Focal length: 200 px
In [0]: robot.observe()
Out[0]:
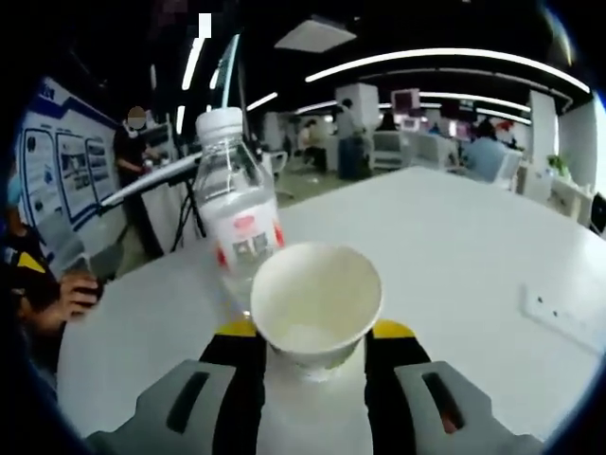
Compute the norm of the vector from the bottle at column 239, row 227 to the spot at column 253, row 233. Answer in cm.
1.0 centimeters
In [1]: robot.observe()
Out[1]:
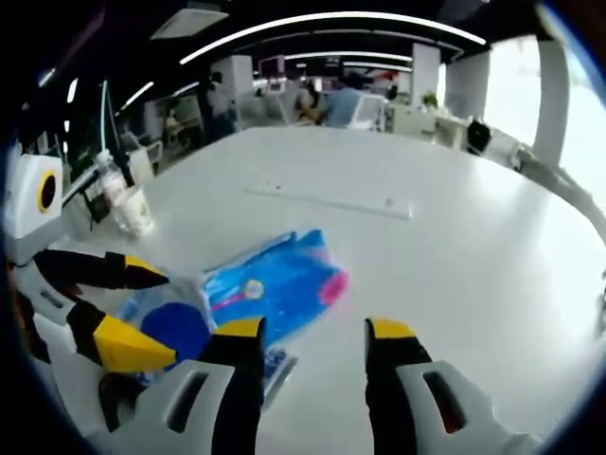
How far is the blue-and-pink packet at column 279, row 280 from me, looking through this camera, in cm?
18.4 centimeters
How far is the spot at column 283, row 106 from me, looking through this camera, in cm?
181.2 centimeters
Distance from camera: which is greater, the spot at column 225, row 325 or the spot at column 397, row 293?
The spot at column 397, row 293
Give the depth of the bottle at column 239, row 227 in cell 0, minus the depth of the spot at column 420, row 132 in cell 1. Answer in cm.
-223.0 centimeters
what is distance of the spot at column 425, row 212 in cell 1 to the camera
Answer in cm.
29.4 centimeters
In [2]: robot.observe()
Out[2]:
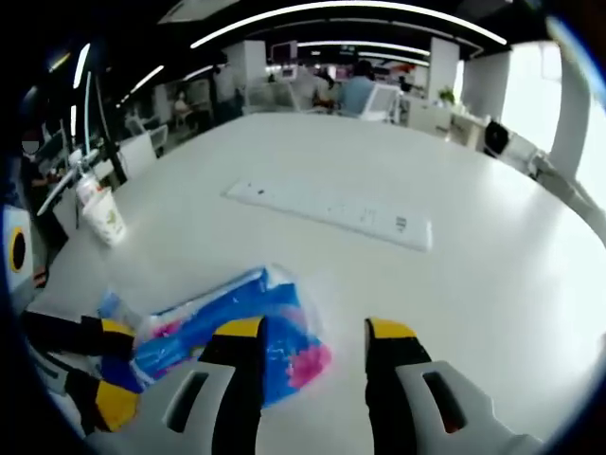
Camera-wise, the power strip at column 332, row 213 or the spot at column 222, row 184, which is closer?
The power strip at column 332, row 213
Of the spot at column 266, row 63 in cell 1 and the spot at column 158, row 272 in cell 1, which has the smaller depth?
The spot at column 158, row 272 in cell 1
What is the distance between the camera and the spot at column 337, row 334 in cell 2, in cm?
14.3 centimeters
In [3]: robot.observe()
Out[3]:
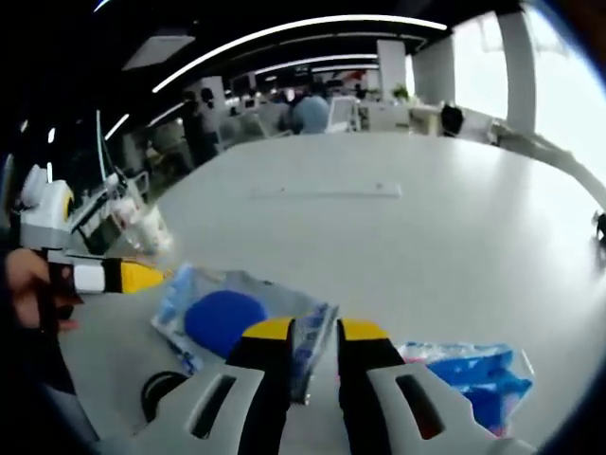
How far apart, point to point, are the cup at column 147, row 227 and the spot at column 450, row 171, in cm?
67.5 centimeters
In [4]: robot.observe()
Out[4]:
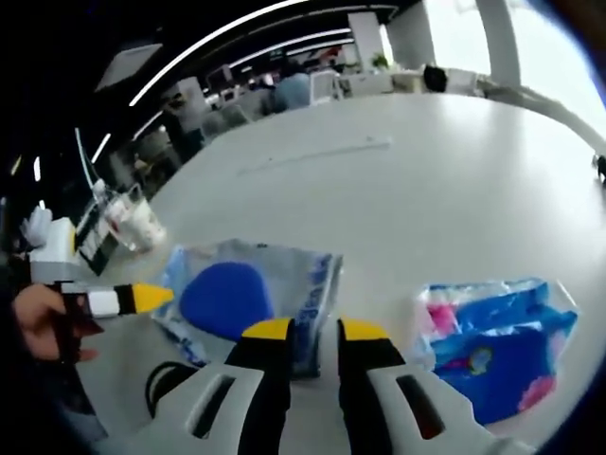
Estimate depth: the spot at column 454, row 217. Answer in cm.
16.8 centimeters
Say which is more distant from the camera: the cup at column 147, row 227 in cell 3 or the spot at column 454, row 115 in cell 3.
The spot at column 454, row 115 in cell 3
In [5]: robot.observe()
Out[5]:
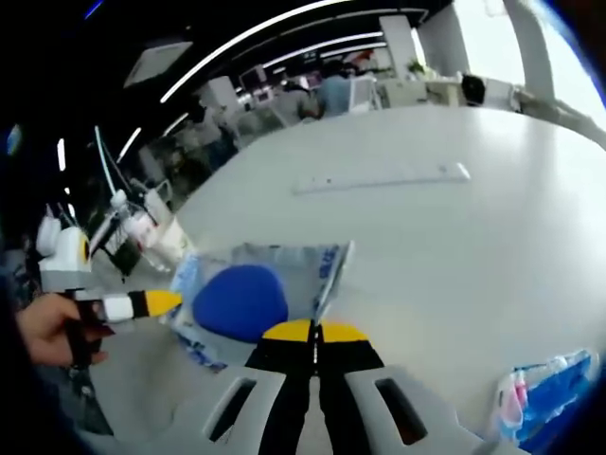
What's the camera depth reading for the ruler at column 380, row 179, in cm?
29.9 centimeters
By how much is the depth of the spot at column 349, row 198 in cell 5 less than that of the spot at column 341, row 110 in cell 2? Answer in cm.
138.1 centimeters
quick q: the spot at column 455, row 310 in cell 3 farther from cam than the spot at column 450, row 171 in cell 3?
No
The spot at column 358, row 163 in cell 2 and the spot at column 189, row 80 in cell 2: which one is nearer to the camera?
The spot at column 358, row 163 in cell 2
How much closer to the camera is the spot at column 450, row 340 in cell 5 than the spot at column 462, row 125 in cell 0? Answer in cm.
191.9 centimeters
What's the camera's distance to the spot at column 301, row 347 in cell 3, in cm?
14.7 centimeters
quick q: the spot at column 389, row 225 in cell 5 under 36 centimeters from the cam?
Yes
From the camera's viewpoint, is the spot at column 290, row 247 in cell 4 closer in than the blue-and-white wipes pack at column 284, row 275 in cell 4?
No
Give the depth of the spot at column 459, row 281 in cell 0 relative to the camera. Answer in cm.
17.9 centimeters
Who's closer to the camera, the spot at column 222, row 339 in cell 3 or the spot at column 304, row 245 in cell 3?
The spot at column 222, row 339 in cell 3
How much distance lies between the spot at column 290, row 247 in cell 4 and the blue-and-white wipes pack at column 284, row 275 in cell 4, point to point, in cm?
3.9 centimeters
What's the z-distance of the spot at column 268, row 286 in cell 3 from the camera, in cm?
21.0 centimeters
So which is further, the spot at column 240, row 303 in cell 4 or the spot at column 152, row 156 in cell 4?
The spot at column 152, row 156 in cell 4
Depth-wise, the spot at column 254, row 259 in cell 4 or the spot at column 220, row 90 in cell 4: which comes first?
The spot at column 254, row 259 in cell 4
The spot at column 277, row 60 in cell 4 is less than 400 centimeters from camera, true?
Yes
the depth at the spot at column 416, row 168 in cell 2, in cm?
35.2 centimeters
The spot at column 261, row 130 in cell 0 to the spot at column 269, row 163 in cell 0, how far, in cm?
306.8 centimeters
